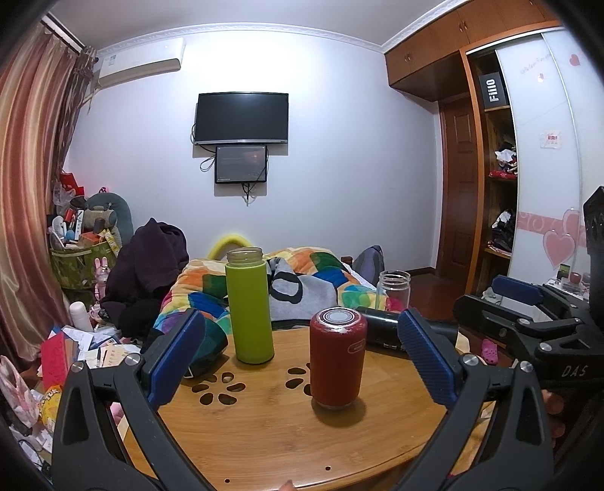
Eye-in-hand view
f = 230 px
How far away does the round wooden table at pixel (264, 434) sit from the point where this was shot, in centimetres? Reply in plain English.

19.1 cm.

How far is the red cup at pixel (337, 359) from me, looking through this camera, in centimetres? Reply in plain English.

Roughly 20.6 cm.

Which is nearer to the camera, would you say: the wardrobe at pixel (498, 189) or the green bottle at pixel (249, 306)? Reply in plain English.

Going with the green bottle.

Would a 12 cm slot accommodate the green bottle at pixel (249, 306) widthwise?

yes

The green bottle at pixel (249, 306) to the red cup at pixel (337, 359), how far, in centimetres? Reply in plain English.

The distance is about 15.8 cm.

